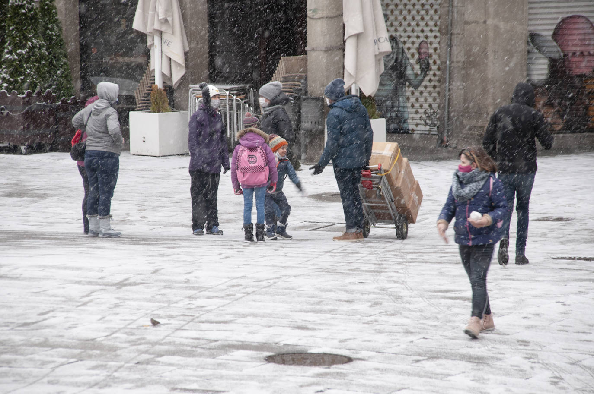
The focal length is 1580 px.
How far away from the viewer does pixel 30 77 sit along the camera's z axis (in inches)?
1329

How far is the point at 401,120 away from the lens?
3506cm

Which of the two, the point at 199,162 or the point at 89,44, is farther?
the point at 89,44

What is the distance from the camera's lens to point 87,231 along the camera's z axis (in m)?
18.7

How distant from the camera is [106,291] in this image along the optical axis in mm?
12312

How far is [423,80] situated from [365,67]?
409 centimetres

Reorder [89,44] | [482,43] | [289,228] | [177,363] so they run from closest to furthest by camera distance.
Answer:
[177,363]
[289,228]
[482,43]
[89,44]

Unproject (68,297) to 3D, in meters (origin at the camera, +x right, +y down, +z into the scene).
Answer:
(-1.72, 0.76, 11.91)

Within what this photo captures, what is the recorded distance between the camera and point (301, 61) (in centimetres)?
3391

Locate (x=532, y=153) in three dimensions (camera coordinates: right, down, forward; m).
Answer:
(2.27, -0.42, 15.19)

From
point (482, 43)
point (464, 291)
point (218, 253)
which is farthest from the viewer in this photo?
point (482, 43)

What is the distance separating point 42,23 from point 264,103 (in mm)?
16164

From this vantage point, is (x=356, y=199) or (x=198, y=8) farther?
(x=198, y=8)

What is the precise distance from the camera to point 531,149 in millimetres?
15141

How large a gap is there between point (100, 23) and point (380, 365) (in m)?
30.0

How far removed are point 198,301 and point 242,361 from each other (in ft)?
8.72

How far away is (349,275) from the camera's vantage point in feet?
46.0

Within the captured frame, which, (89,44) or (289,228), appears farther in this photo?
(89,44)

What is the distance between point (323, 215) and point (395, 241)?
11.4 feet

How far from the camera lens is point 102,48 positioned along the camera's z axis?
126ft

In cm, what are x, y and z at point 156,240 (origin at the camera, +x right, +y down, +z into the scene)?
(-158, 49, 1778)

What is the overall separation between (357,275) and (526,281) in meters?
1.49

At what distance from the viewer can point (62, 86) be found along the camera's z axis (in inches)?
1373
